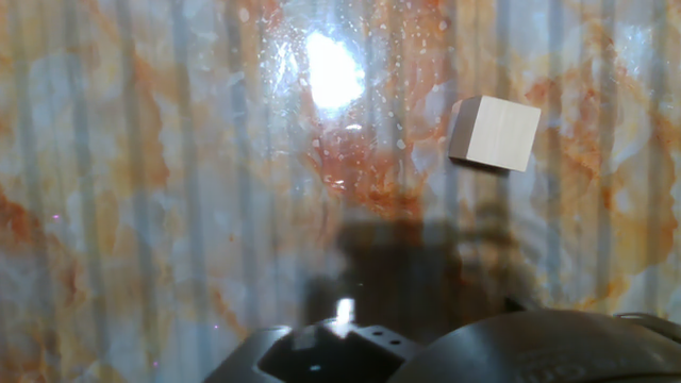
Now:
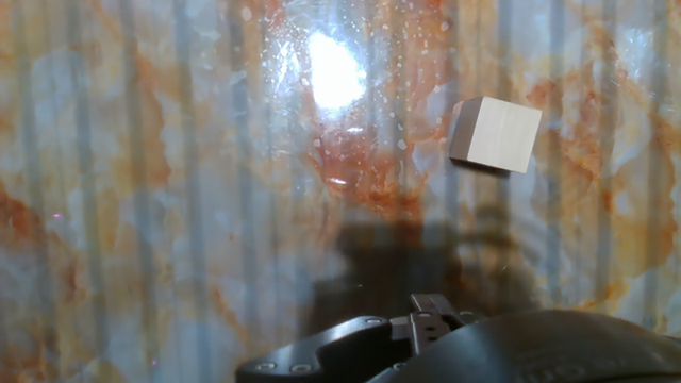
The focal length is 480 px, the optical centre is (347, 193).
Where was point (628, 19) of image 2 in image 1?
[626, 17]
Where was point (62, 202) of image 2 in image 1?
[61, 205]
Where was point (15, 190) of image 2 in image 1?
[13, 194]
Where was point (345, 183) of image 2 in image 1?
[344, 183]
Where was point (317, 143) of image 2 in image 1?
[316, 143]
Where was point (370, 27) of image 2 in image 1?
[368, 26]
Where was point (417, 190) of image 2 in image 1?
[417, 190]
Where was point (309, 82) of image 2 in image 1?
[307, 82]
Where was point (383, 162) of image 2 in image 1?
[382, 161]
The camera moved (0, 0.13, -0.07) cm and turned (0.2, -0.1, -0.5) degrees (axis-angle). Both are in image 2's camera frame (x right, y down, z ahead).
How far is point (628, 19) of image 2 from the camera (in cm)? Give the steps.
Same point in image 1: (626, 17)
Lens distortion: small
Without the rotation = (626, 17) rotated by (-0.2, 0.1, 0.5) degrees = (628, 21)
Disparity in y = 21 - 19 = 2 px, too small to triangulate
Depth ≈ 41.2 cm
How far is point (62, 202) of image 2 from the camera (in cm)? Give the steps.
Same point in image 1: (61, 205)
Lens distortion: small
Without the rotation = (61, 205) rotated by (-0.2, 0.1, 0.5) degrees = (62, 204)
Disparity in y = 204 - 202 = 2 px, too small to triangulate
Depth ≈ 42.0 cm
